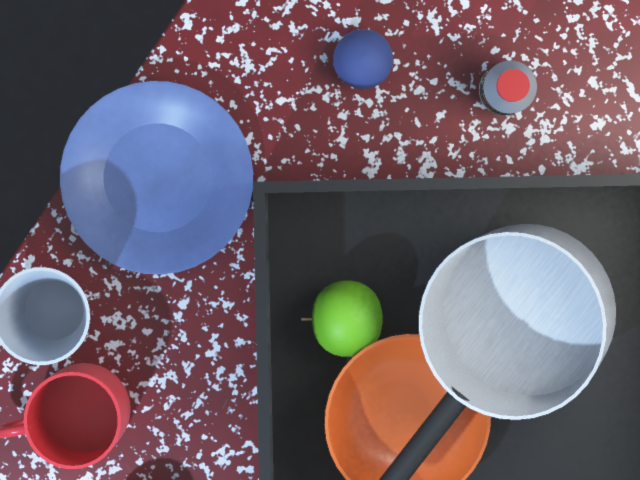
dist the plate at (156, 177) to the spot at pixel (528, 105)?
about 0.37 metres
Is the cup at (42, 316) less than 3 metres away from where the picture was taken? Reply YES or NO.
YES
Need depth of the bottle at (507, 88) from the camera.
about 2.12 metres
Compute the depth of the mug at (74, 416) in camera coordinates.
about 2.24 metres
